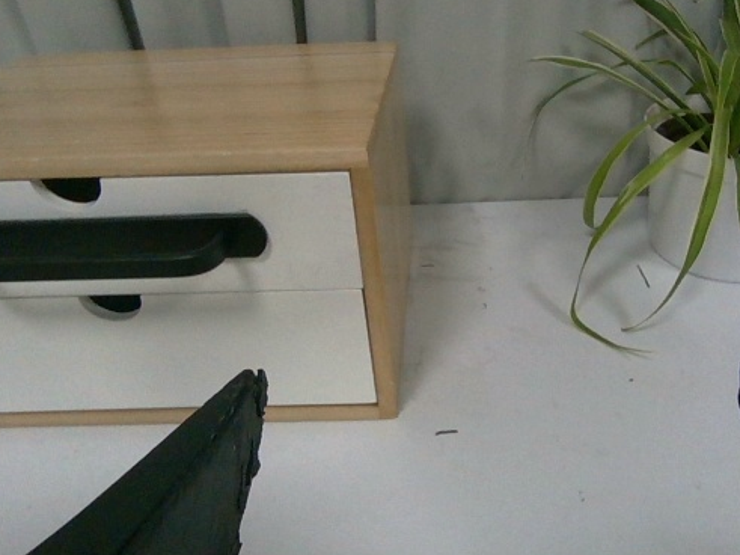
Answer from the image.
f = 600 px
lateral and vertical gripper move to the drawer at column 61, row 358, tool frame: Left by 0.26 m, then down by 0.20 m.
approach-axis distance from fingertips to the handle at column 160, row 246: 0.20 m.
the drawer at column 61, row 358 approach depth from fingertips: 0.23 m.
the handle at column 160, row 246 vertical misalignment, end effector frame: Down by 0.10 m.
